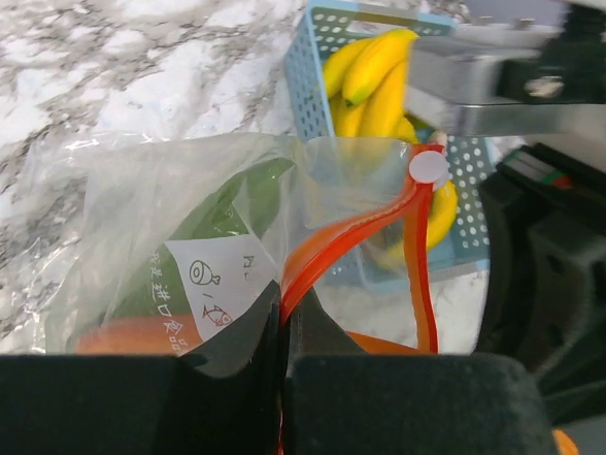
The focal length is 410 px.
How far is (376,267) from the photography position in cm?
36.6

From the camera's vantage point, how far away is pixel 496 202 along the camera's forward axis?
0.146 metres

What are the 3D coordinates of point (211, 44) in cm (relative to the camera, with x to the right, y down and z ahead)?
(-9.8, -19.6, 43.7)

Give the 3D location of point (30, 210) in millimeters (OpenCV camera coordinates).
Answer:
(-229, -14, 339)

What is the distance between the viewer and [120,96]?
0.387 m

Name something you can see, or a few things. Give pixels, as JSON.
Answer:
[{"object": "clear zip-top plastic bag", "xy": [150, 208]}]

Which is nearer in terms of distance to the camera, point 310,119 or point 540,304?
point 540,304

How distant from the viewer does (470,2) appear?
0.650 meters

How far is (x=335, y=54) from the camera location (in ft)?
1.402

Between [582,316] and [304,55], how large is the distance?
366mm

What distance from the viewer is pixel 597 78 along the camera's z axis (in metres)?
0.100

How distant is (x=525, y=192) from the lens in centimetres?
14.2

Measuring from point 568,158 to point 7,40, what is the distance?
0.437 m

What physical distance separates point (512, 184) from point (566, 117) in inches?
1.70

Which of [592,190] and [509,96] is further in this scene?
[592,190]

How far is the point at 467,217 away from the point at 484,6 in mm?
378

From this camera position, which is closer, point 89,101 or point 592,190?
point 592,190

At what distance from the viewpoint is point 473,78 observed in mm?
100
